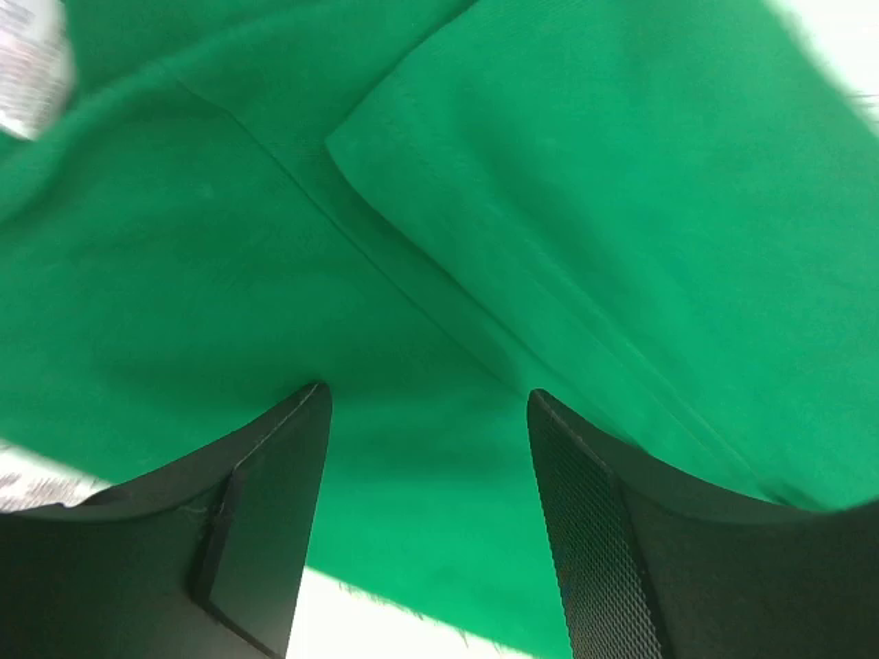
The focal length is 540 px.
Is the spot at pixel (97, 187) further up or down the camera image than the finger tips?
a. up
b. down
a. up
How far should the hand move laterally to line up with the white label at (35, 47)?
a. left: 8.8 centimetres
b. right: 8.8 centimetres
a. left: 8.8 centimetres
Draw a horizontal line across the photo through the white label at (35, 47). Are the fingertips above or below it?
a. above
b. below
b. below
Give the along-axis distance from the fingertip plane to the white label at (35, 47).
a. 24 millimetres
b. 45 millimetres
b. 45 millimetres
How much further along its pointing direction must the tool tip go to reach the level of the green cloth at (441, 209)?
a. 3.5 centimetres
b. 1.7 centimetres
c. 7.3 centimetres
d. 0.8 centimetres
a. 3.5 centimetres
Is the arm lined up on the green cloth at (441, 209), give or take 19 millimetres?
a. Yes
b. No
b. No
